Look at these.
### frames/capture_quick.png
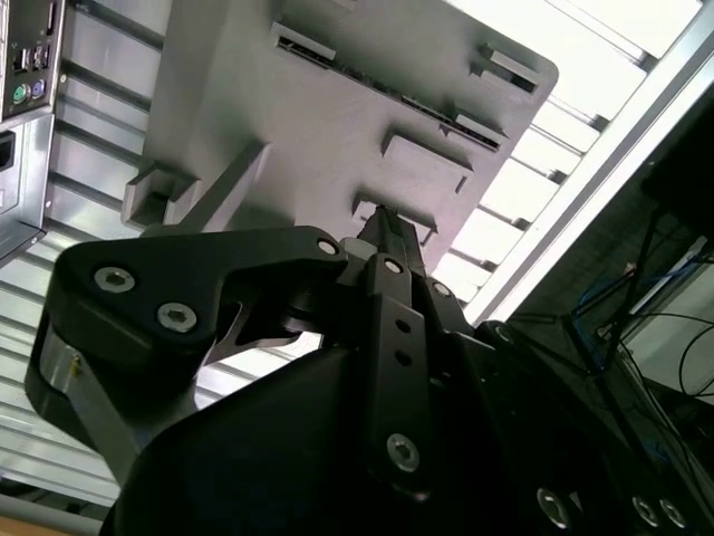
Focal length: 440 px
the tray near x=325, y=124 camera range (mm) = 275
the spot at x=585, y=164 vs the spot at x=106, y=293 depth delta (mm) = 217
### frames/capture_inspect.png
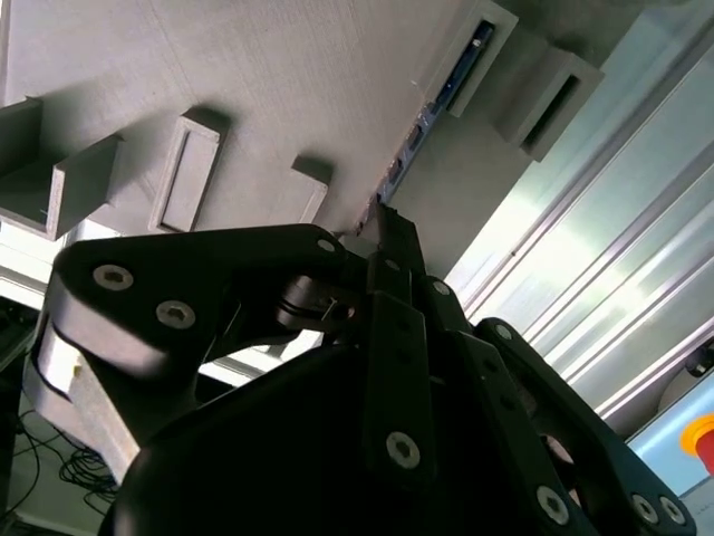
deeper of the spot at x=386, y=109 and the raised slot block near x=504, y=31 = spot at x=386, y=109
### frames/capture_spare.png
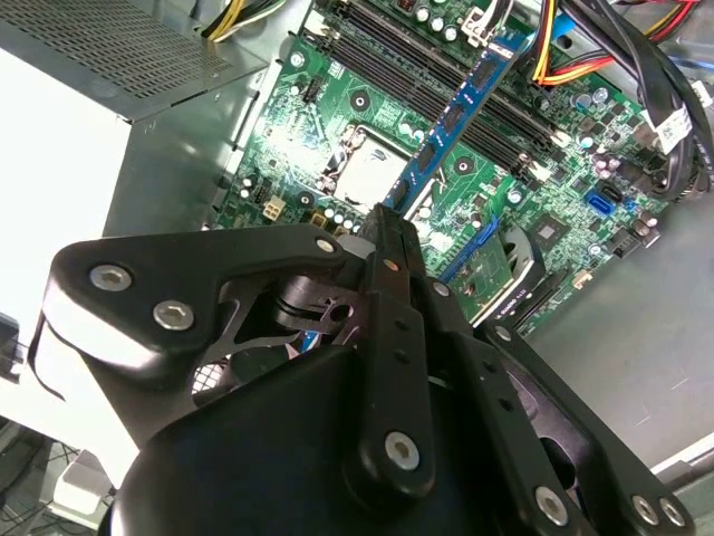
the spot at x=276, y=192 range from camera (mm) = 301
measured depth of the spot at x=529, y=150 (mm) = 260
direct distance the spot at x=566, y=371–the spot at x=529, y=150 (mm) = 142
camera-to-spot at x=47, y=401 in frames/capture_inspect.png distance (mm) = 80
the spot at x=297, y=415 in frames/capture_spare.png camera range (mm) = 69
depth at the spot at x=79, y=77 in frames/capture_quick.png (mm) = 272
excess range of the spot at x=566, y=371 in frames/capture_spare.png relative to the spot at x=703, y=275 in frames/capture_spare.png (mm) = 56
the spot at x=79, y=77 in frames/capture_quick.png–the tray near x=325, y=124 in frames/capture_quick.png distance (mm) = 156
